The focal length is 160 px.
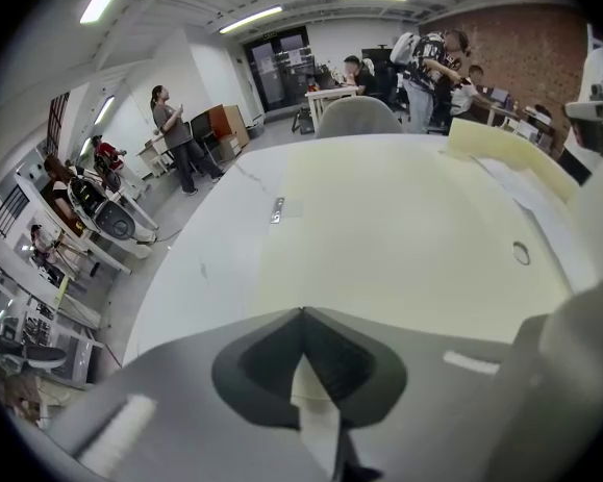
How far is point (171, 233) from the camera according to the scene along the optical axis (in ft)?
5.274

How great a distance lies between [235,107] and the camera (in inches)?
98.43

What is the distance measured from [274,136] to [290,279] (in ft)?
11.762

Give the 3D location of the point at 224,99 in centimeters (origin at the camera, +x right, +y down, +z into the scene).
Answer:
(-162.4, -289.0, 233.6)

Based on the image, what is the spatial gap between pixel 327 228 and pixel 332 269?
0.153ft

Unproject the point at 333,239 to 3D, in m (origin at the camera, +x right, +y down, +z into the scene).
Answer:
(0.031, -0.001, 0.149)

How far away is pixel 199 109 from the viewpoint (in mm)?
2110

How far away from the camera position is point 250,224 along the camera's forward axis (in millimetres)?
190

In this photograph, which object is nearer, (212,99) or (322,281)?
(322,281)

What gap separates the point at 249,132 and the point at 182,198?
7.076 ft

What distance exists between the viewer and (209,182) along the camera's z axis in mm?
2168

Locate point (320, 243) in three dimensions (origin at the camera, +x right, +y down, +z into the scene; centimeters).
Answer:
(1.8, 0.2, 15.0)

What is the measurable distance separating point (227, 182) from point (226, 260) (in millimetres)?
191

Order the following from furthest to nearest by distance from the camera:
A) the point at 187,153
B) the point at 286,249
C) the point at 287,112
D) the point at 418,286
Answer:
the point at 287,112
the point at 187,153
the point at 286,249
the point at 418,286

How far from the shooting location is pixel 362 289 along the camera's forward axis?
0.377 ft

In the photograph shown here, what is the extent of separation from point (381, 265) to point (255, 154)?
359mm

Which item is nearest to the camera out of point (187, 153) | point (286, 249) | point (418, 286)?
point (418, 286)

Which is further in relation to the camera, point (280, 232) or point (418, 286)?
point (280, 232)

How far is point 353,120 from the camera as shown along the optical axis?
1.662 ft

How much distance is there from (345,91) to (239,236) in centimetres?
203.2

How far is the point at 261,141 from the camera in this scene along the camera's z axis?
9.462ft

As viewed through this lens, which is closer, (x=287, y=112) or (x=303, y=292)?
(x=303, y=292)

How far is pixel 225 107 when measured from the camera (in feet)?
7.203
